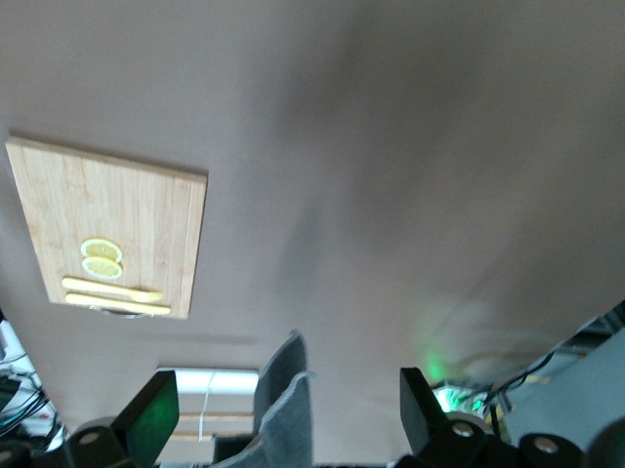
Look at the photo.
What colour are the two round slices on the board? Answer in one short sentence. The round slices are yellow.
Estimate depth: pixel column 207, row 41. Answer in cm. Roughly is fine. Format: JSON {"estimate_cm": 40}
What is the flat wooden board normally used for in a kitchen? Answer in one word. Cutting
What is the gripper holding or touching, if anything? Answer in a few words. Nothing that can be seen
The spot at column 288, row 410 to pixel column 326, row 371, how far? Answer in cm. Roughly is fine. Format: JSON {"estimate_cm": 62}
